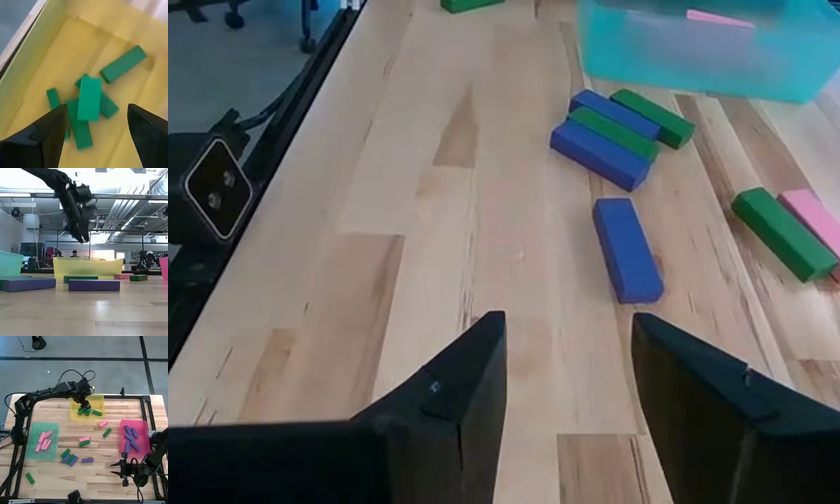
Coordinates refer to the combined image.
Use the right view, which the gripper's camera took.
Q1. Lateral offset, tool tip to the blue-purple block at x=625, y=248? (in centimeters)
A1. 4.3 cm right

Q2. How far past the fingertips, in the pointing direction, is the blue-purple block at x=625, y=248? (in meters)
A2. 0.168 m

